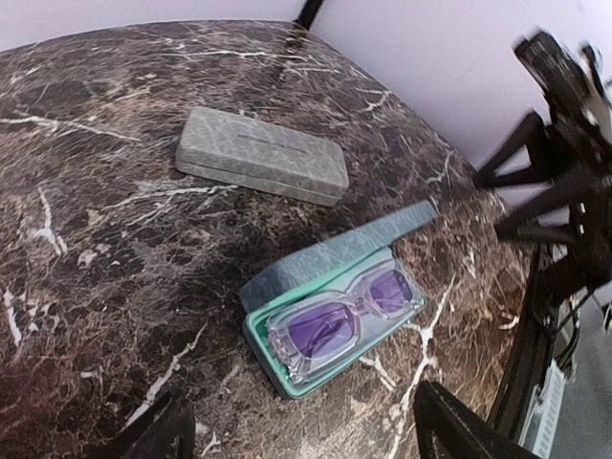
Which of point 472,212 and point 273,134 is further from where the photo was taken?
point 472,212

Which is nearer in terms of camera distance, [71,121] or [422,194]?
[71,121]

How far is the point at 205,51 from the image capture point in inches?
16.83

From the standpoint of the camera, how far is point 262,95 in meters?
0.406

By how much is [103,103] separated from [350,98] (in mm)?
375

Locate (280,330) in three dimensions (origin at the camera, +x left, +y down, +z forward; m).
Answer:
(0.011, 0.064, 0.203)

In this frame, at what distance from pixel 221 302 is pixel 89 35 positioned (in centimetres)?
43.9

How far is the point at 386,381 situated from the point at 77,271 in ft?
0.806

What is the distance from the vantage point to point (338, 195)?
31.0 centimetres

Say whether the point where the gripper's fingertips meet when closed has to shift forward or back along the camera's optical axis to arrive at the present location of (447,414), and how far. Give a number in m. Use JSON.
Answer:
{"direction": "back", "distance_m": 0.023}

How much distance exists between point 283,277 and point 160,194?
0.153m

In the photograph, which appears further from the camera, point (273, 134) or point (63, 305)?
point (273, 134)

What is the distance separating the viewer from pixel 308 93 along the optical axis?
45.8 centimetres

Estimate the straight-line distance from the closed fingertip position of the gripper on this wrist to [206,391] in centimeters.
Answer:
12.0

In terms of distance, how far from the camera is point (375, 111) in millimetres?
516

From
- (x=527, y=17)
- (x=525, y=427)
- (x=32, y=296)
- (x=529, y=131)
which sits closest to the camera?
(x=32, y=296)

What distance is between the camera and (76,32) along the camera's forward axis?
359 mm

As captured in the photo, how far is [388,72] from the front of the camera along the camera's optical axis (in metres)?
0.664

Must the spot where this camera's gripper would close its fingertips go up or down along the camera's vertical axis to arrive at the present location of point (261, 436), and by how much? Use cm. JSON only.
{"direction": "down", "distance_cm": 7.6}

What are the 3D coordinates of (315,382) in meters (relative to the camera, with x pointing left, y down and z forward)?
(-0.011, 0.099, 0.199)

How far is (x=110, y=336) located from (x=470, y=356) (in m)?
0.319

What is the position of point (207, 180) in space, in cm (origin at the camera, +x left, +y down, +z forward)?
(8.1, -4.5, 28.6)

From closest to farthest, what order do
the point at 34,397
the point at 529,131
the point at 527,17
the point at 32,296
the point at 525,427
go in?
the point at 34,397, the point at 32,296, the point at 529,131, the point at 525,427, the point at 527,17

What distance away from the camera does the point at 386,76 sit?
0.672 m

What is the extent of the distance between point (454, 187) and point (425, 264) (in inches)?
7.97

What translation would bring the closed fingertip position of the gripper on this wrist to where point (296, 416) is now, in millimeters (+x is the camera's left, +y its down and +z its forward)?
(3, 70, 104)

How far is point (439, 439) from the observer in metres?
0.074
